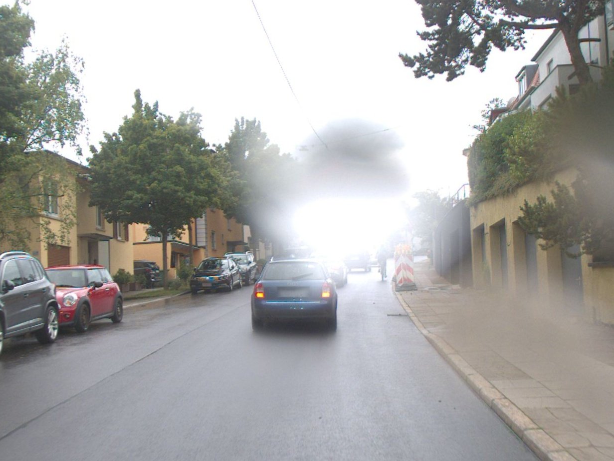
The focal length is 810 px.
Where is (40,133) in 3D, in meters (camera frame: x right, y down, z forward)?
(-9.70, -3.38, 28.90)

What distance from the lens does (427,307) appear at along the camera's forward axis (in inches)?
804

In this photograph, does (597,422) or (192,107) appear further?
(192,107)

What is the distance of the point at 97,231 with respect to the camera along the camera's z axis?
130 feet

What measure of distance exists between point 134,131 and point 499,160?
17.1 meters

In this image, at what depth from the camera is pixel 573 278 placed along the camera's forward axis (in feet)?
58.1

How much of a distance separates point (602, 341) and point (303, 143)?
32938 mm

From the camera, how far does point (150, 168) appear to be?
35.5 metres

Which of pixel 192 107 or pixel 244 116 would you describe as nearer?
pixel 192 107

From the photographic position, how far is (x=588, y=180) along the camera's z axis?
13.7 meters

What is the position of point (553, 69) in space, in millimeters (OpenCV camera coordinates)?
(10591, -6608, 35547)

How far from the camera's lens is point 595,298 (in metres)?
14.9

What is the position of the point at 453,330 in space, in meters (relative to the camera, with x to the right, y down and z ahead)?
(2.52, 1.65, 14.04)

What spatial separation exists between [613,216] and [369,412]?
7.60 m

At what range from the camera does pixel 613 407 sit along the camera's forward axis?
7324 mm

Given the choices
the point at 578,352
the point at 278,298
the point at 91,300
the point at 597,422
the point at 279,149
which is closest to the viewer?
the point at 597,422

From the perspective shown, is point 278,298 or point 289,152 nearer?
point 278,298

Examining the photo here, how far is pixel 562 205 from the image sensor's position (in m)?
14.1

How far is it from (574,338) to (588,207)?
8.94ft

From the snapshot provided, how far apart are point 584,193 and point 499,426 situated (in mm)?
7095

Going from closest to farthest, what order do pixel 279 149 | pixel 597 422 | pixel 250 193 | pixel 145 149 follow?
pixel 597 422
pixel 145 149
pixel 250 193
pixel 279 149

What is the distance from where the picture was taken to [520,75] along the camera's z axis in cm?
5912

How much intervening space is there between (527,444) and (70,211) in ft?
97.3
